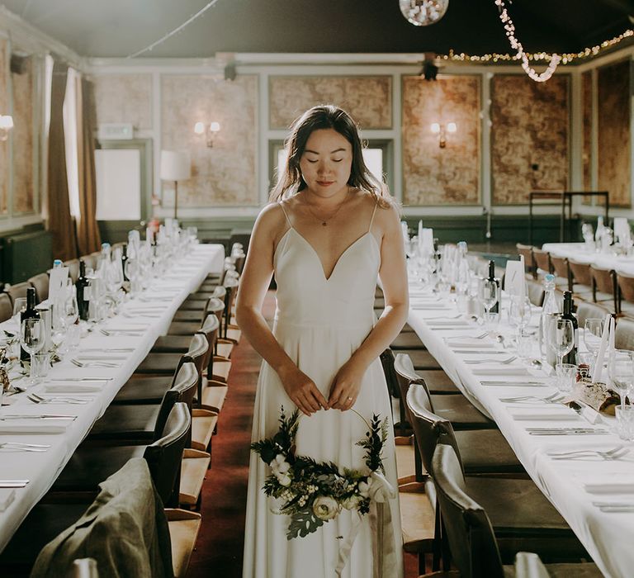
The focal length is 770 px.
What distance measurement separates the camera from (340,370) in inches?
83.8

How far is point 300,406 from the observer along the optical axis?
2.09 m

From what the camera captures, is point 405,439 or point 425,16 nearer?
point 405,439

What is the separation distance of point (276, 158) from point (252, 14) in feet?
7.36

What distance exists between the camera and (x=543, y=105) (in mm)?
12742

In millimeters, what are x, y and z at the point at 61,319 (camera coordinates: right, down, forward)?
(-1174, 138, 3525)

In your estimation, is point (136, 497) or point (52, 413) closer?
point (136, 497)

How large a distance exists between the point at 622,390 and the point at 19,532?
181 cm

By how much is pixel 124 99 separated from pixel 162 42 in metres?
1.09

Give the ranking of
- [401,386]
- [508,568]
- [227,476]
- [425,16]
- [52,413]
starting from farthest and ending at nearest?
[425,16]
[227,476]
[401,386]
[52,413]
[508,568]

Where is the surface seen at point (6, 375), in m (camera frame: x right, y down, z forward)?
(-1.10, 0.31, 2.71)

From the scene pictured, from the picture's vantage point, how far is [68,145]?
447 inches

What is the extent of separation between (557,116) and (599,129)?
0.77 metres

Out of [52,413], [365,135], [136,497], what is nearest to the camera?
[136,497]

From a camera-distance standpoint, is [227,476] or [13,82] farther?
[13,82]

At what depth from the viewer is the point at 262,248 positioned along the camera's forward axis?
222 centimetres

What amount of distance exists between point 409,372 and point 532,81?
36.1 ft

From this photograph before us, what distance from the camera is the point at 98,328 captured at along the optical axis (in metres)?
4.14

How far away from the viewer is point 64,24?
1073cm

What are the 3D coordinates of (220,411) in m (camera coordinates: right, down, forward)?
(-0.63, 0.80, 5.02)

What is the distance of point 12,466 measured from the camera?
2.00 metres

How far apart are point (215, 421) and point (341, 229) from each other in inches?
107

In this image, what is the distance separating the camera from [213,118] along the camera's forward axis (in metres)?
12.4
